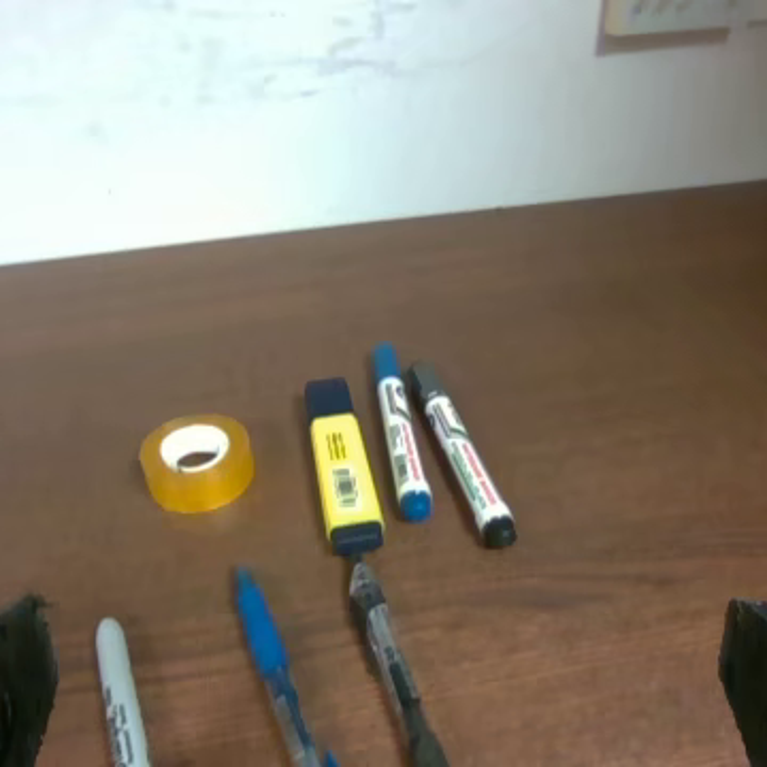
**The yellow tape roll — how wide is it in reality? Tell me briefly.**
5.0 cm or so.

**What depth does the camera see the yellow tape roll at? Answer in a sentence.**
That's 35.2 cm.

